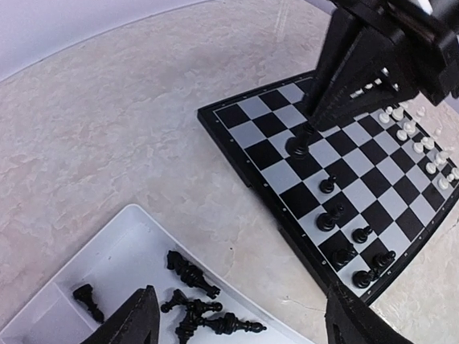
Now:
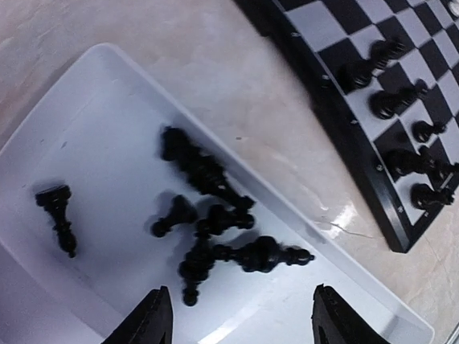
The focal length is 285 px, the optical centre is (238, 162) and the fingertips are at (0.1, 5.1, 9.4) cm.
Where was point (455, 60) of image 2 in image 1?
[398, 178]
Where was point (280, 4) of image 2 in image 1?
[256, 166]
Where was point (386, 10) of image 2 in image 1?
[335, 155]
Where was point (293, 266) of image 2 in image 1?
[250, 333]
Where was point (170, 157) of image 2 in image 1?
[170, 268]
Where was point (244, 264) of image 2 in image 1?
[215, 329]
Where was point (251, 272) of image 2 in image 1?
[220, 334]
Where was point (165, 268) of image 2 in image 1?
[166, 331]
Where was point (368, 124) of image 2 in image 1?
[315, 236]
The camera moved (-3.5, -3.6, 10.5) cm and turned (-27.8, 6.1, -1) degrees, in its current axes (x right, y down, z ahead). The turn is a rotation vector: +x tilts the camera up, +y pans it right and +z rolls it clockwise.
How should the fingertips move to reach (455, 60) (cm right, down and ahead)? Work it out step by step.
Match in image 1: (398, 178)
Lens distortion: too large to triangulate
Depth by eye ≈ 19.4 cm
Right of the camera ≈ 19.8 cm
Down from the camera ≈ -9.2 cm
From the fingertips = (right, down, depth) − fingertips = (19.8, -9.2, 19.4) − (0.1, 5.1, 9.4) = (19.7, -14.3, 10.0) cm
Would closing now pinch that exact spot? no
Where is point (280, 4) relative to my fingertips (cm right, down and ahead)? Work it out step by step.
Match in image 1: (256, 166)
Lens distortion: too large to triangulate
Depth by eye ≈ 15.7 cm
Right of the camera ≈ 2.6 cm
Down from the camera ≈ -9.8 cm
From the fingertips = (right, down, depth) − fingertips = (2.6, -9.8, 15.7) − (0.1, 5.1, 9.4) = (2.5, -14.9, 6.3) cm
Would closing now pinch that exact spot? no
